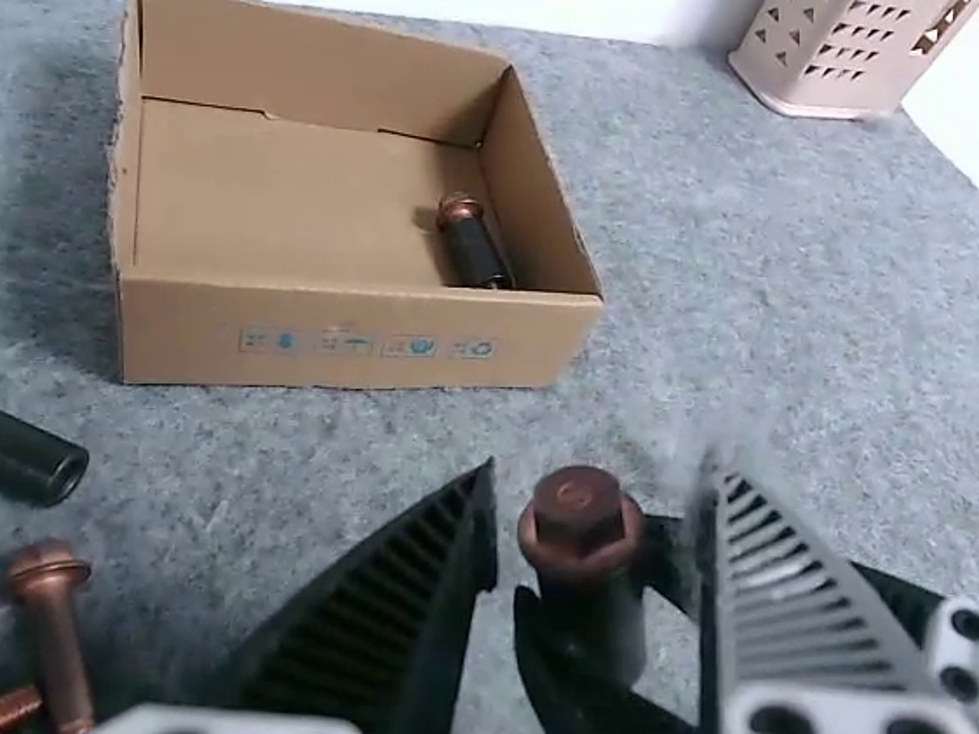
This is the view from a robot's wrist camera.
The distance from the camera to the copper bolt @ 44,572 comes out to 189 millimeters.
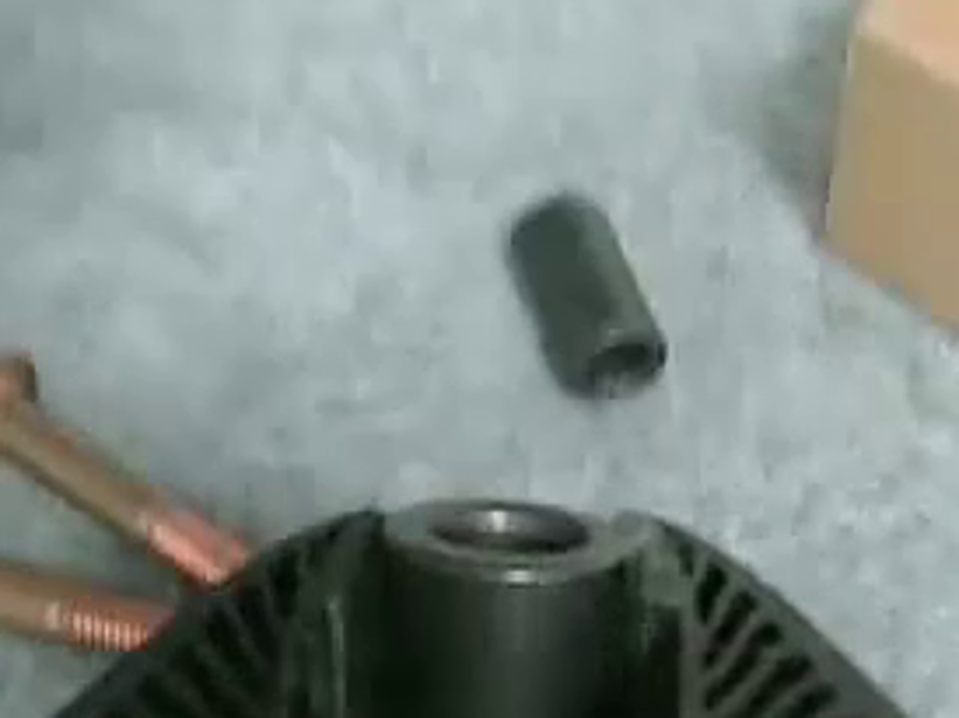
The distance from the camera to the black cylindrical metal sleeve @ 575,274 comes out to 261 millimeters.
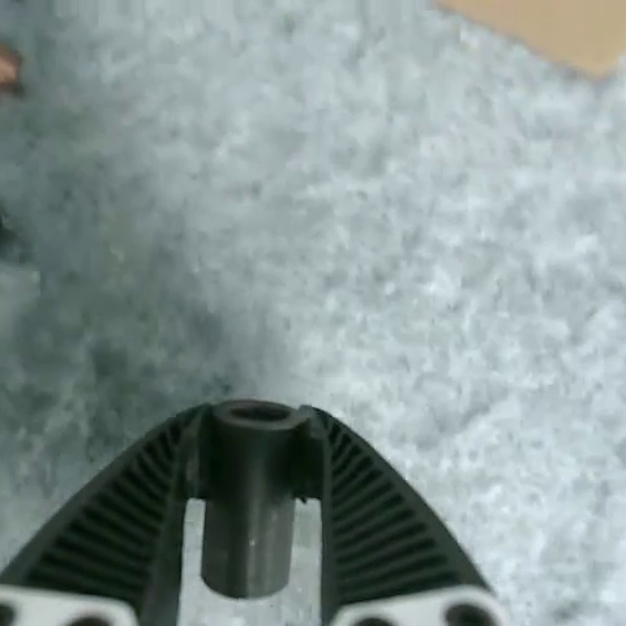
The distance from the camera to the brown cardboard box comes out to 149 millimeters.
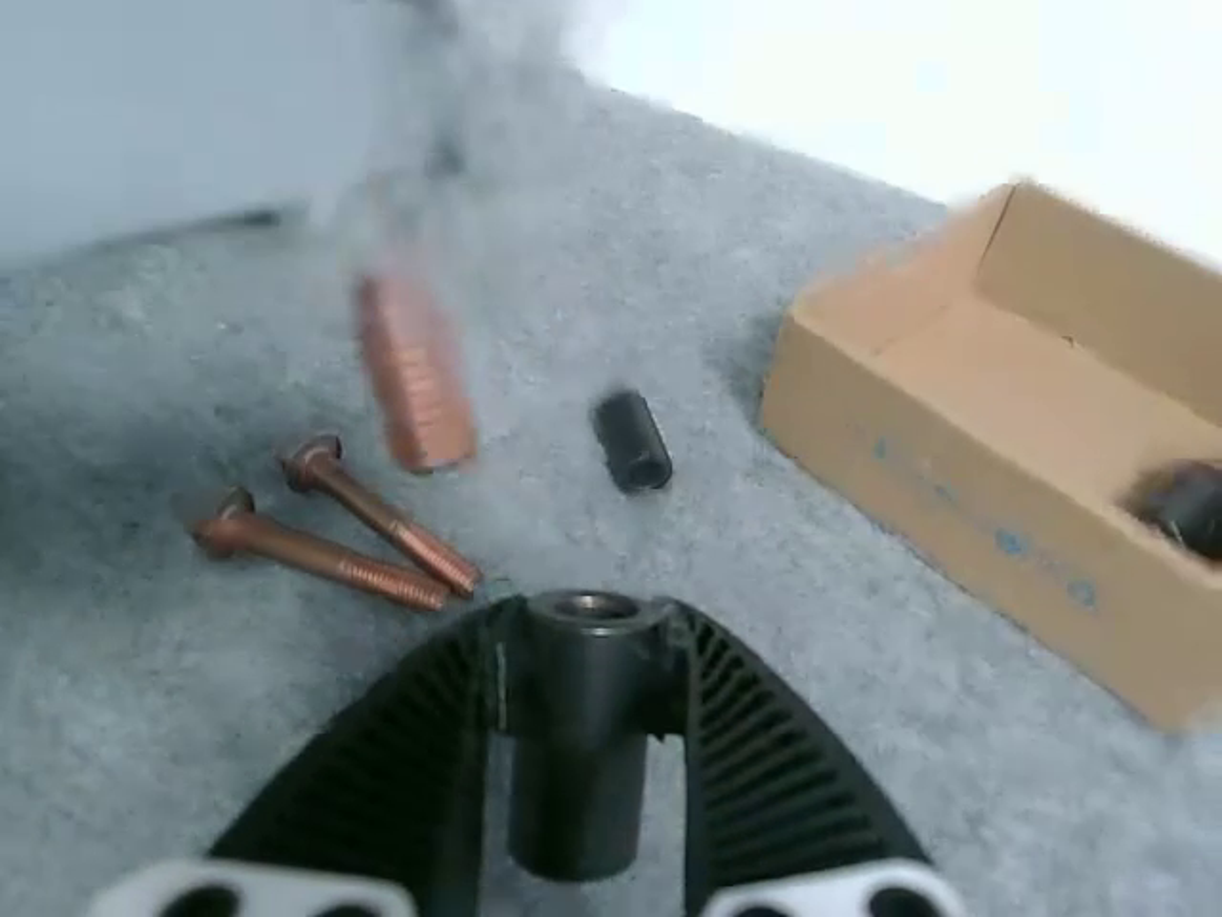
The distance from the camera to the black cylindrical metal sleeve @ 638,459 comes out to 264 millimeters.
